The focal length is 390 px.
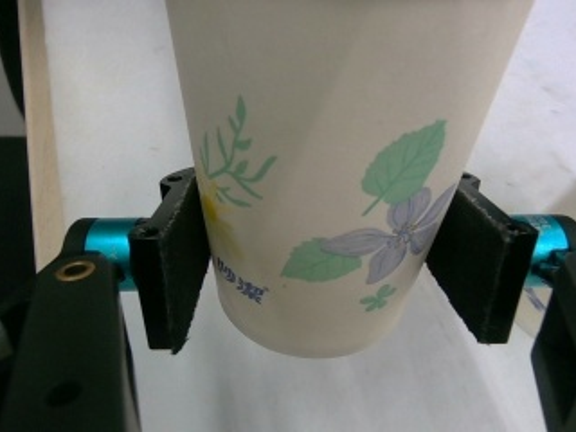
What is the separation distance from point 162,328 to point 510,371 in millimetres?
150

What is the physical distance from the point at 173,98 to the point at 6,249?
0.545 feet

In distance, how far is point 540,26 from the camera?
0.962ft

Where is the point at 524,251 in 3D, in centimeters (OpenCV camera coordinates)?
(4.4, 0.6, 7.2)

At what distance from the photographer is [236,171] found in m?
0.07

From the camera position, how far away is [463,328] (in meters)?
0.17

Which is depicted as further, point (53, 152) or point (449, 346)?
point (53, 152)

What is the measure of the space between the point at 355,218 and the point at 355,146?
0.047 ft

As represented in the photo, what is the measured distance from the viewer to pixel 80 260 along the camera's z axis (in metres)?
0.07

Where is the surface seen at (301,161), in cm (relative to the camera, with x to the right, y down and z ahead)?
(0.2, -0.9, 6.3)

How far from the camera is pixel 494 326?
0.260 ft

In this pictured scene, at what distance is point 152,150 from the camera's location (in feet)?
0.64

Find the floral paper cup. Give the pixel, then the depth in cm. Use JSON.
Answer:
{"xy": [335, 170], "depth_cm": 6.3}

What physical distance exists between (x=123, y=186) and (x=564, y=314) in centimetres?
17.4

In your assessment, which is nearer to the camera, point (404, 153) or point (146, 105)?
point (404, 153)

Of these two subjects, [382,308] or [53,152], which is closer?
[382,308]

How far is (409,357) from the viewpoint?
15.9 centimetres

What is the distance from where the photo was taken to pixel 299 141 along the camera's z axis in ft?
0.20
